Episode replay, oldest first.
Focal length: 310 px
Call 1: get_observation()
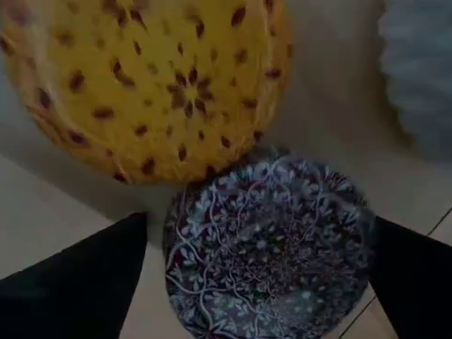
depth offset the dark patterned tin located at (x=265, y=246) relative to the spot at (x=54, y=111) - 21 millimeters
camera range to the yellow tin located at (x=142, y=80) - 64 millimeters
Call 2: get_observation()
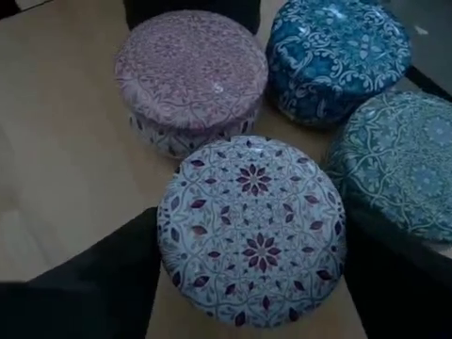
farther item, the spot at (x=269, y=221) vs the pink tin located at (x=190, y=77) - the pink tin located at (x=190, y=77)
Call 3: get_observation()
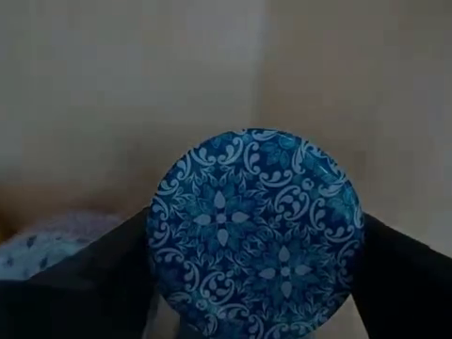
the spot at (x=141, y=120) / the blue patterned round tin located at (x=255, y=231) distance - 72 millimeters
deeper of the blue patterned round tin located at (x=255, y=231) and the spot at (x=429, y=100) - the spot at (x=429, y=100)
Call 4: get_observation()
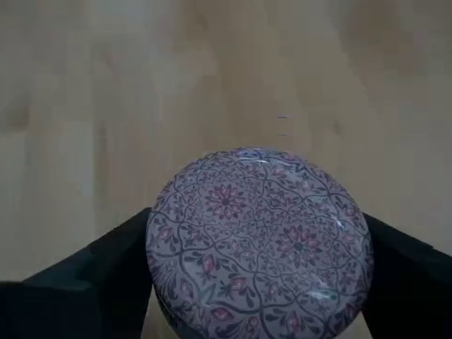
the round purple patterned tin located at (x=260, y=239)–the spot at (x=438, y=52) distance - 203 millimeters
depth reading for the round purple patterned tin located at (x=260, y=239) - 77 millimeters
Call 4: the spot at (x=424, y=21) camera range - 214 millimeters
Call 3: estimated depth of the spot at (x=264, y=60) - 119 millimeters
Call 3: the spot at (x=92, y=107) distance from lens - 123 millimeters
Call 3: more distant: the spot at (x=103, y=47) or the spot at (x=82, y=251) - the spot at (x=103, y=47)
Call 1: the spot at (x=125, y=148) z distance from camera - 66 millimeters
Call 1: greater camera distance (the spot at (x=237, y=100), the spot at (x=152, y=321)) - the spot at (x=152, y=321)
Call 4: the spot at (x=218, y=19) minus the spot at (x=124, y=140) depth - 46 millimeters
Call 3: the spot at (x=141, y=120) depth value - 124 millimeters
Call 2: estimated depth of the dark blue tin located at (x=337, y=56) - 126 millimeters
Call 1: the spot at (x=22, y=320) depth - 49 millimeters
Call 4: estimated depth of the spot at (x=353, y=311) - 72 millimeters
